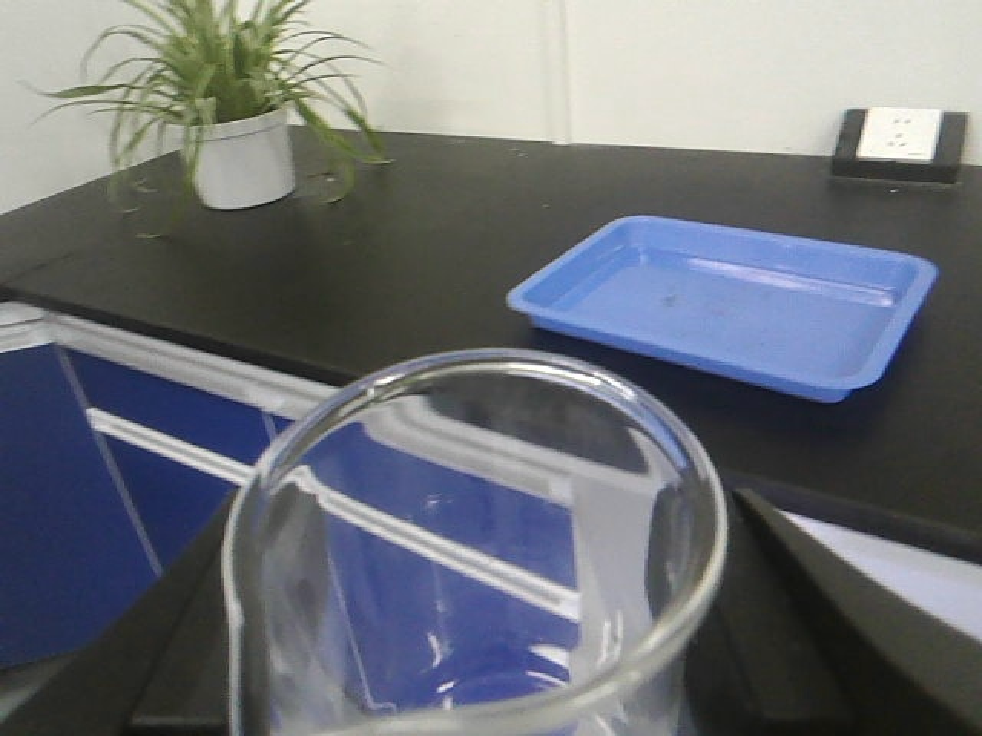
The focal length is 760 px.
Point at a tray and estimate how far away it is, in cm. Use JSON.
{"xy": [806, 318], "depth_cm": 70.8}
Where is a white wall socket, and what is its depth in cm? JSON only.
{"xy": [898, 134], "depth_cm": 100.4}
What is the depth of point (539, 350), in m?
0.687
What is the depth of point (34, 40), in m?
1.250
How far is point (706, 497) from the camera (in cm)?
10.4
